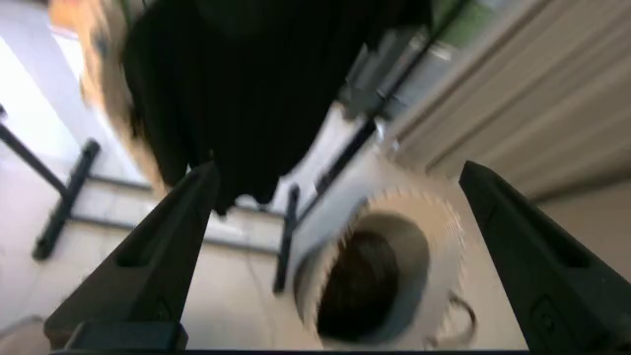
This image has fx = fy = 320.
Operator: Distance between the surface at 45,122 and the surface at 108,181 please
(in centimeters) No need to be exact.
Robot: 33 cm
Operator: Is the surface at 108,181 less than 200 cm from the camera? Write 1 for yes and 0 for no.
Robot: 1
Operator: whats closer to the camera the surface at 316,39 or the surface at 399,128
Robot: The surface at 316,39
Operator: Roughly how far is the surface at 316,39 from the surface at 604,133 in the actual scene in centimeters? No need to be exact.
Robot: 135 cm
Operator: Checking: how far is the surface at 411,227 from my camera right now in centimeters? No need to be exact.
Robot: 108 cm
